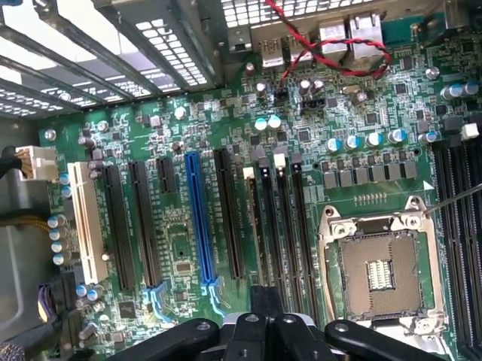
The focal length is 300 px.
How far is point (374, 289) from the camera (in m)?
0.201
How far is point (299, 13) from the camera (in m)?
0.163
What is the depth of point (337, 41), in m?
0.169
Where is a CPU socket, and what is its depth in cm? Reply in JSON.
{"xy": [381, 274], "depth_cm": 20.1}
